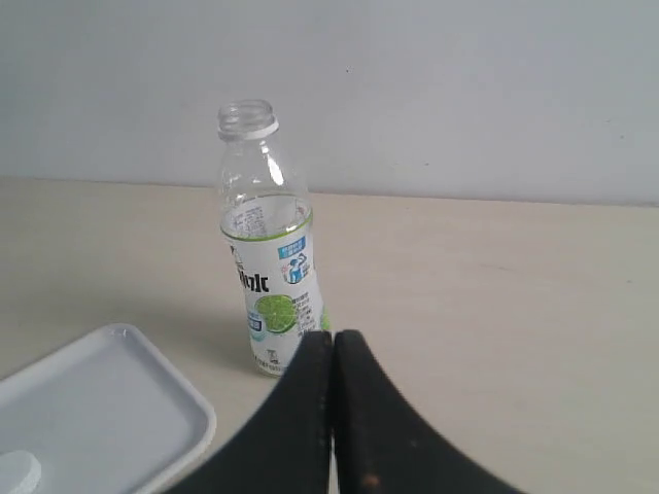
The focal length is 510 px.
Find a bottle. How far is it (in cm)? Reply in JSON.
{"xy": [271, 258], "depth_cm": 37.7}
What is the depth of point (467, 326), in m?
0.47
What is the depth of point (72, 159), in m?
0.83
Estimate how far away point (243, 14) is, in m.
0.61
